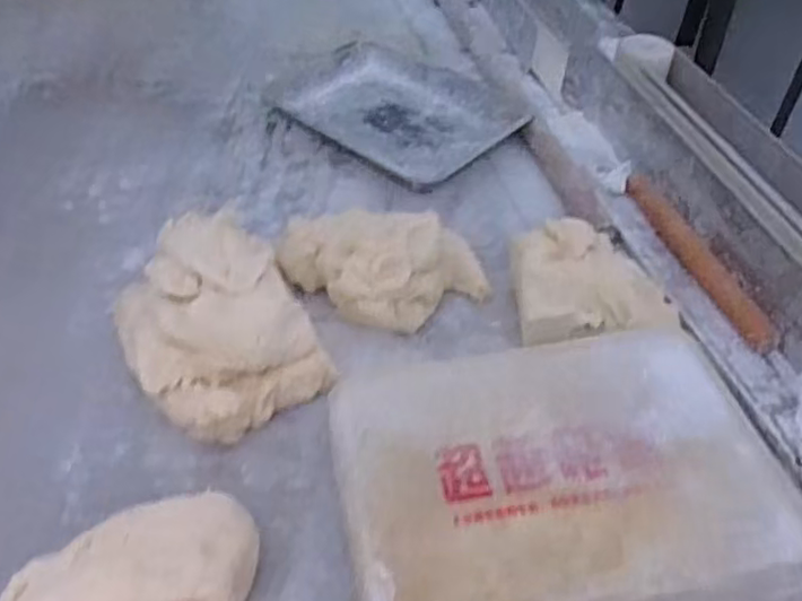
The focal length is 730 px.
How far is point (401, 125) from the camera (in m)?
1.09
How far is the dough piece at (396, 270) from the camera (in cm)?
82.0
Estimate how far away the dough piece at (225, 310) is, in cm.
72.4
